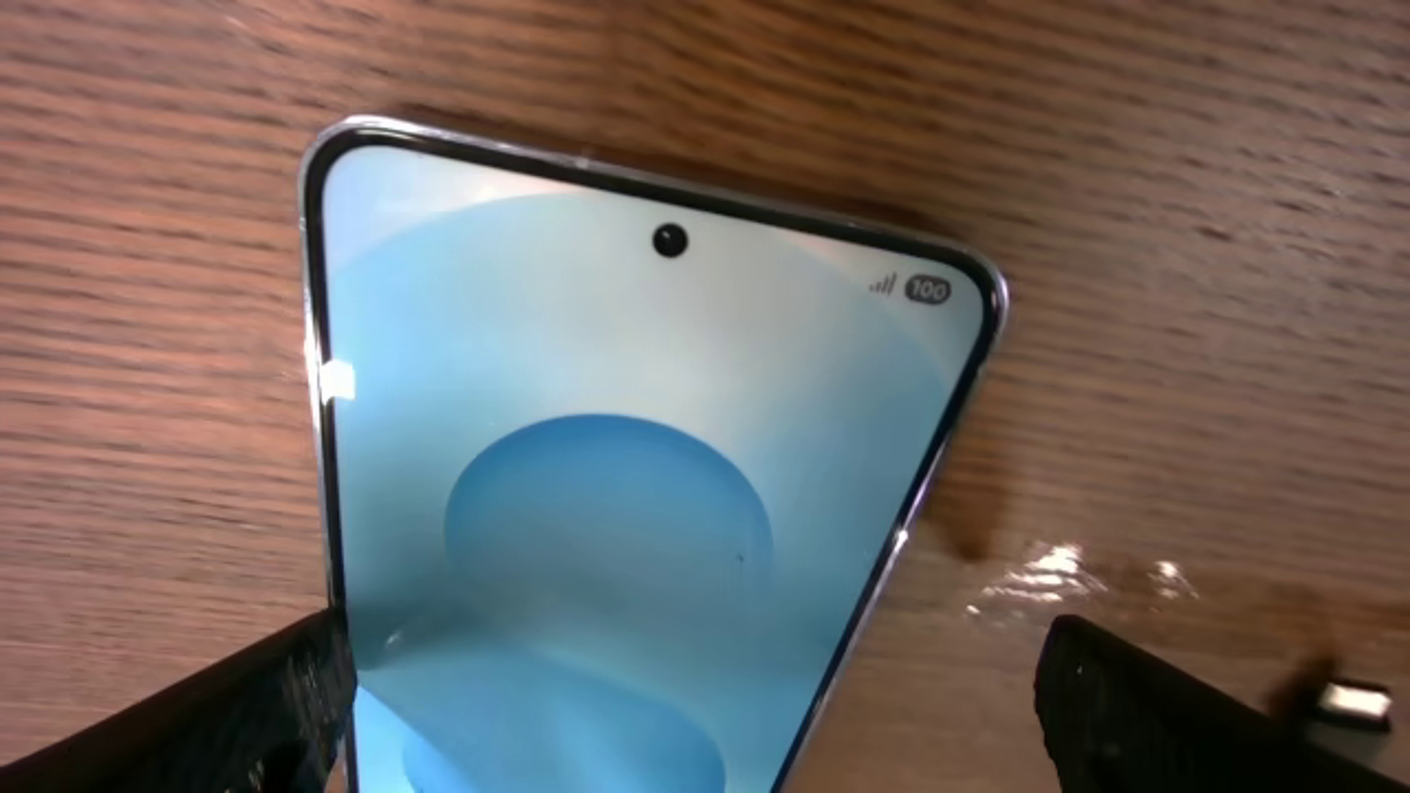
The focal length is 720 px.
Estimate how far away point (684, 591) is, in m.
0.095
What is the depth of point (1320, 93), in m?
0.072
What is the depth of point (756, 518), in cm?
8.9
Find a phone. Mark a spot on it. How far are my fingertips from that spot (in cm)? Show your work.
Where the fingertips would meet: pixel (699, 651), depth ≈ 9.5 cm
Phone: pixel (644, 364), depth ≈ 7.9 cm
Ahead = object depth − fingertip depth = 7.9 − 9.5 = -1.6 cm
Right of the fingertips ≈ -0.6 cm
Down from the fingertips ≈ -3.8 cm
Straight-line distance = √(ahead² + right² + down²) = √((-1.6)² + (-0.6)² + (-3.8)²) = 4.2 cm
